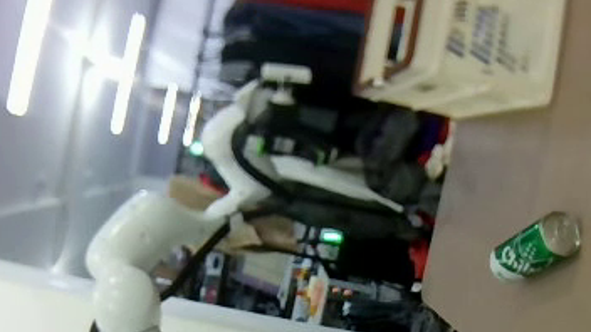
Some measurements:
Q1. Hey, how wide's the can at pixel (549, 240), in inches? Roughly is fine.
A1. 2

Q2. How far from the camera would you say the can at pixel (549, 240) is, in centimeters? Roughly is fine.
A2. 60

